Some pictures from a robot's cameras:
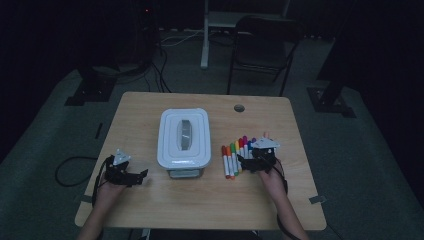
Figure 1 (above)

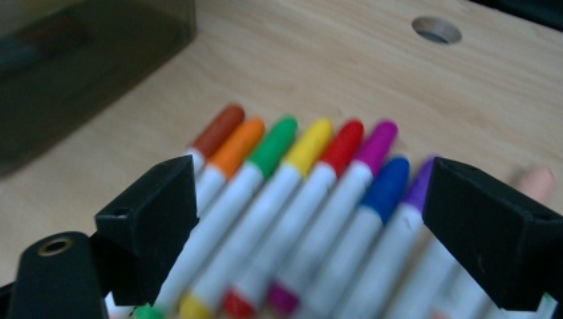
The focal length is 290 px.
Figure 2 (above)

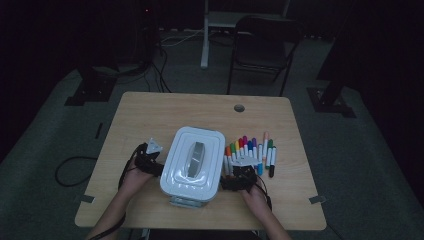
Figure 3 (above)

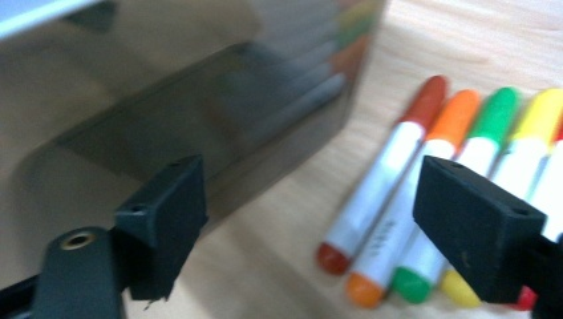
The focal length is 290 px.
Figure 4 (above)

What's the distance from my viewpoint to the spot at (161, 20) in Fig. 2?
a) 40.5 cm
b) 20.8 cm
b)
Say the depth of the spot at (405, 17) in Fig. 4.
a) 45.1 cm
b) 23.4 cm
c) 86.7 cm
b)
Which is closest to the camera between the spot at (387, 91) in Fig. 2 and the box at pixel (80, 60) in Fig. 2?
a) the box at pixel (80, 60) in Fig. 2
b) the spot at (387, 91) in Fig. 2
a)
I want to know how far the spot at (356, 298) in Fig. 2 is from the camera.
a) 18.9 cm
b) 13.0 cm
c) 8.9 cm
b)
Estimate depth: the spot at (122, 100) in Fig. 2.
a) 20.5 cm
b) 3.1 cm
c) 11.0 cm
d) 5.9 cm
a)
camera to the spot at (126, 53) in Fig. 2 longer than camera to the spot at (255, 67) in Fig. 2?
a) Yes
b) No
b)
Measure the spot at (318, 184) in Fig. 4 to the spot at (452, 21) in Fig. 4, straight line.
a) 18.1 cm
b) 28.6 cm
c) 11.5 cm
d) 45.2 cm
a)
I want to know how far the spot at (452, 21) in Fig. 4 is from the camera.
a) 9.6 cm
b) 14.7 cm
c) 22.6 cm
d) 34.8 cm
c)
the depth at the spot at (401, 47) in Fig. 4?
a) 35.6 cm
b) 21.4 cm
b)
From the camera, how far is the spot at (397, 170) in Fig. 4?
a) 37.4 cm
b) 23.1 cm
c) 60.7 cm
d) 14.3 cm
d)
